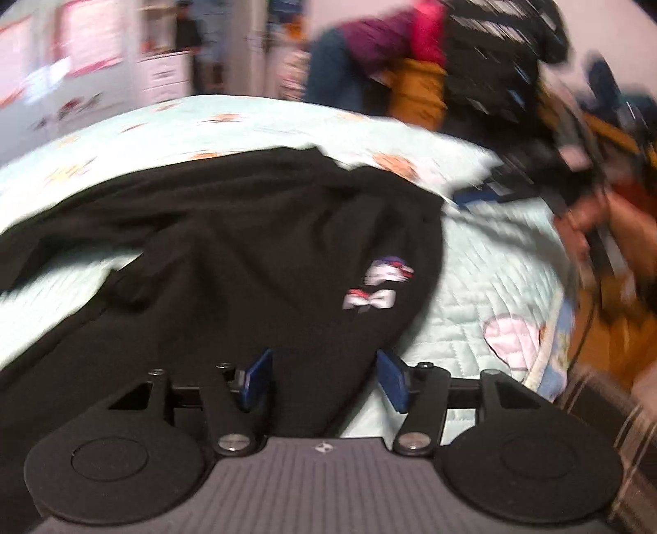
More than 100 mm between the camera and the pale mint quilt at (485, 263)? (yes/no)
Yes.
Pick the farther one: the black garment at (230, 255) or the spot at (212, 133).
Probably the spot at (212, 133).
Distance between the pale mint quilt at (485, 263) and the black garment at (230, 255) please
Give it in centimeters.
Straight line: 23 cm.
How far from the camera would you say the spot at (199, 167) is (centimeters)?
Close to 34 cm.
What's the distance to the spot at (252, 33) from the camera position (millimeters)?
Around 1893 mm.
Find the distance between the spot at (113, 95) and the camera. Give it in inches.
It's 59 in away.
